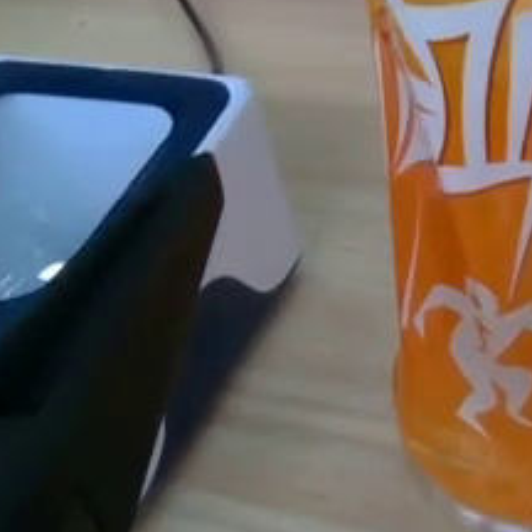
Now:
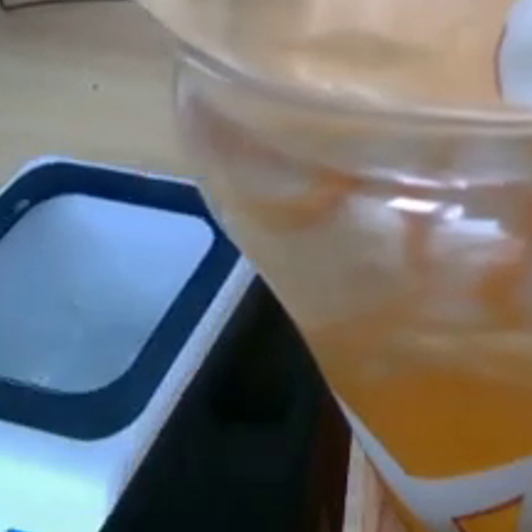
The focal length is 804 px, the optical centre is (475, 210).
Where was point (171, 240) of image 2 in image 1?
[130, 130]
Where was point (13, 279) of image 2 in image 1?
out of view
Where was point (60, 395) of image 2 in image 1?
out of view
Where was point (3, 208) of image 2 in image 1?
out of view
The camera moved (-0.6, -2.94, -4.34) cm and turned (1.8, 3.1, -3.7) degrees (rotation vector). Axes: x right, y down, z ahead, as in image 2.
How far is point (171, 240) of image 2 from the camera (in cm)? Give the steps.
Same point in image 1: (130, 130)
Lens distortion: small
Corrected for the turn = (130, 130) rotated by (-1.8, -3.1, 3.7) degrees = (84, 130)
Shift in y = 130 - 240 = -110 px
Pixels from centre = 130 - 210 = -80 px
Depth = (focal length * move down - pixels from centre * move ahead) / shift = (804 * (-2.94) - (-80) * (-4.34)) / (-110) = (-2363.76 - 347.2) / (-110) = -2710.96 / (-110) = 24.6 cm
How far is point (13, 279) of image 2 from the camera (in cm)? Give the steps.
Same point in image 1: out of view, so can't triangulate
Depth ≈ 23.5 cm
